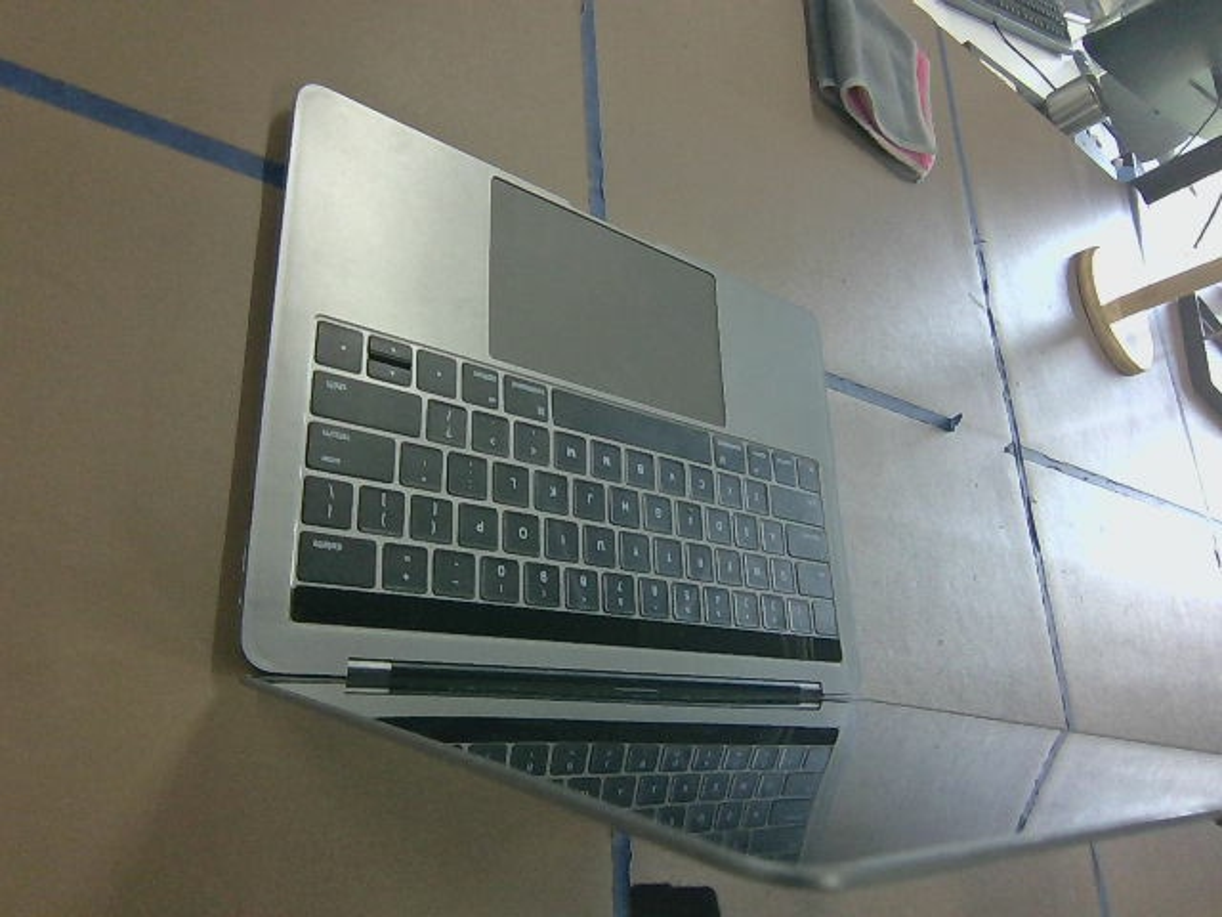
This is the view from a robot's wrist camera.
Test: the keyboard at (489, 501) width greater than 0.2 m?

No.

